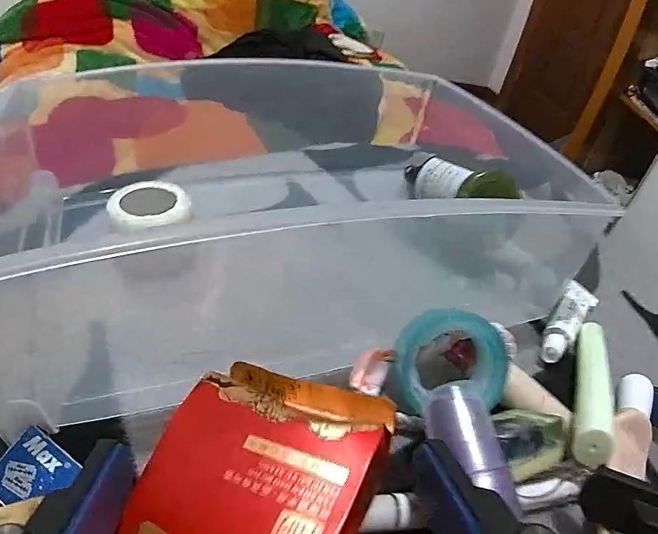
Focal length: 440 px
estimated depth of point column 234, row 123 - 0.239 meters
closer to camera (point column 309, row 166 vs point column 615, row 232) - point column 309, row 166
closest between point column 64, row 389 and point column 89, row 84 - point column 64, row 389
